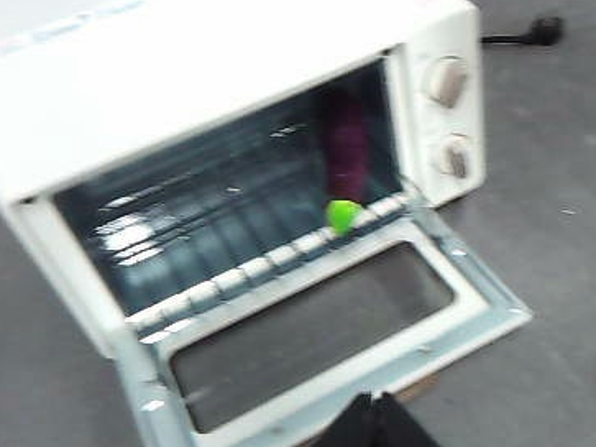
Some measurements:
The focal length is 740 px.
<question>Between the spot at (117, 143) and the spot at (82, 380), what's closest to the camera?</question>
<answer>The spot at (117, 143).</answer>
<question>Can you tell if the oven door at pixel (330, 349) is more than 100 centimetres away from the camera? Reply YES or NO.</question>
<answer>NO.</answer>
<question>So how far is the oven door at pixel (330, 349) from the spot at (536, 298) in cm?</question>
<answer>17.5 centimetres.</answer>
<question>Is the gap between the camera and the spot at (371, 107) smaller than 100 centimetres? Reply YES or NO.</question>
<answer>YES.</answer>
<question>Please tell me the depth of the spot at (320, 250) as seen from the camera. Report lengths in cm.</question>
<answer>63.9 centimetres.</answer>
